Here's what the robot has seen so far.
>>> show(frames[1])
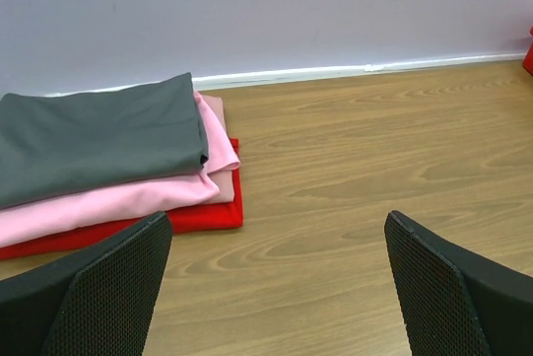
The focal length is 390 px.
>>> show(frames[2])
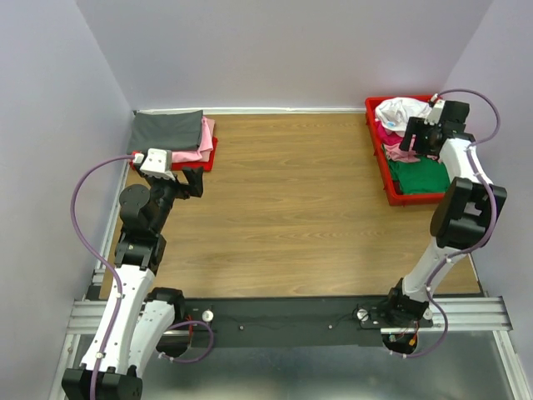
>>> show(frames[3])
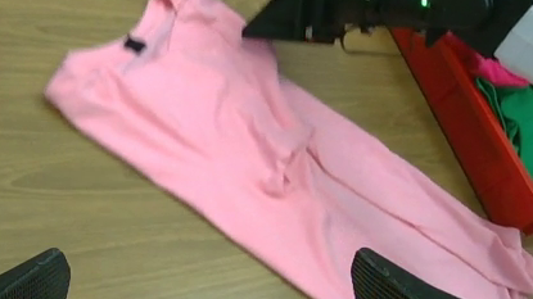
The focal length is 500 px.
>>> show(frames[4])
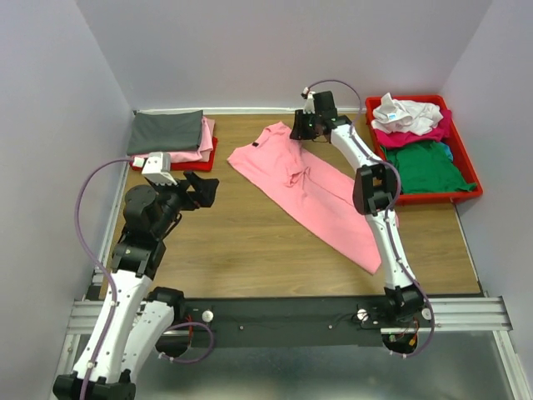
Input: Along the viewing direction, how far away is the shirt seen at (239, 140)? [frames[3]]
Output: approx. 526 mm
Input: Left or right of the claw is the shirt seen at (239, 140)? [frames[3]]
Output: right
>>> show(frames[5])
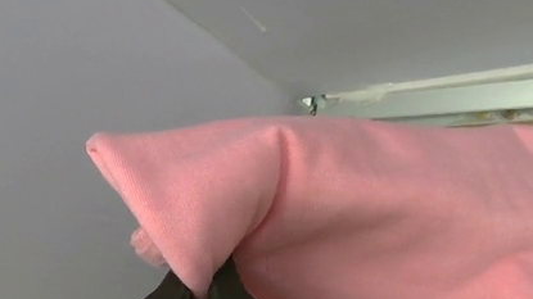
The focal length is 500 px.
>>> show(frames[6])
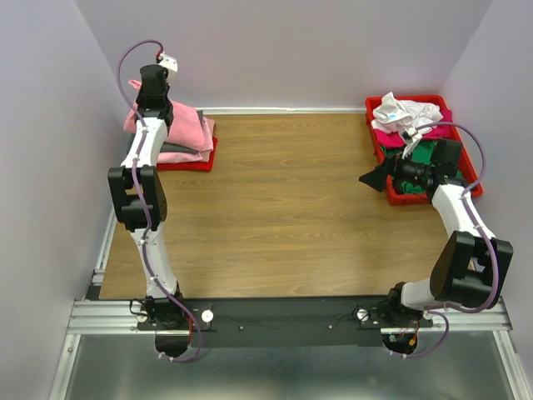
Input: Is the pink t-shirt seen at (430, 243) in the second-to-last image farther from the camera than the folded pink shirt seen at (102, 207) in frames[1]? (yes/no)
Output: no
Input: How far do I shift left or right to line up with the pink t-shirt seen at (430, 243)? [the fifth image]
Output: right by 84 mm
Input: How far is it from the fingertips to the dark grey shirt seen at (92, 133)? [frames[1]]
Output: approx. 371 mm
